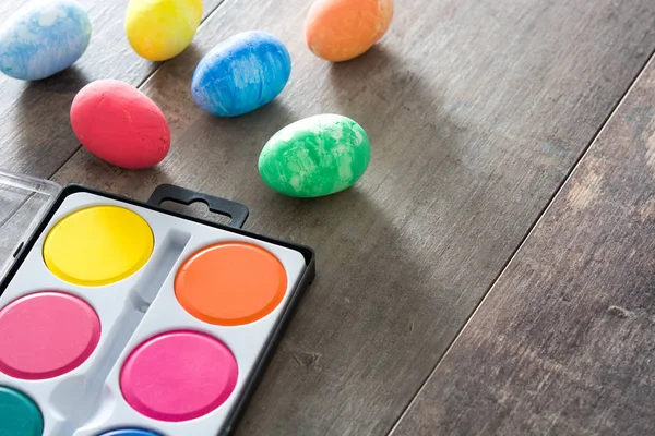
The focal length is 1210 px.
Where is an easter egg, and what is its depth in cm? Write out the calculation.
Position in the image: (316, 156)
Edges: (259, 170), (368, 142)
Size in the image = sqrt((368 - 259)^2 + (170 - 142)^2) = 113 px
Real size: about 3.9 cm
Distance from the camera = focal length * real size / size in the image = 1210 * 3.9 / 113 = 41.8 cm
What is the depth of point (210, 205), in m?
0.436
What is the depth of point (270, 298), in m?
0.405
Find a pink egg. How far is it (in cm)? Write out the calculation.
Position in the image: (120, 124)
Edges: (76, 95), (165, 155)
Size in the image = sqrt((165 - 76)^2 + (155 - 95)^2) = 107 px
Real size: about 3.8 cm
Distance from the camera = focal length * real size / size in the image = 1210 * 3.8 / 107 = 43.0 cm
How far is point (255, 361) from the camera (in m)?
0.393
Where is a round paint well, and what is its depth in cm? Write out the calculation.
Position in the image: (178, 376)
Edges: (120, 386), (236, 366)
Size in the image = sqrt((236 - 120)^2 + (386 - 366)^2) = 118 px
Real size: about 3.8 cm
Distance from the camera = focal length * real size / size in the image = 1210 * 3.8 / 118 = 39.0 cm
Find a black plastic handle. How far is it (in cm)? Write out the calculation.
Position in the image: (205, 198)
Edges: (153, 191), (247, 214)
Size in the image = sqrt((247 - 153)^2 + (214 - 191)^2) = 97 px
Real size: about 3.5 cm
Distance from the camera = focal length * real size / size in the image = 1210 * 3.5 / 97 = 43.7 cm
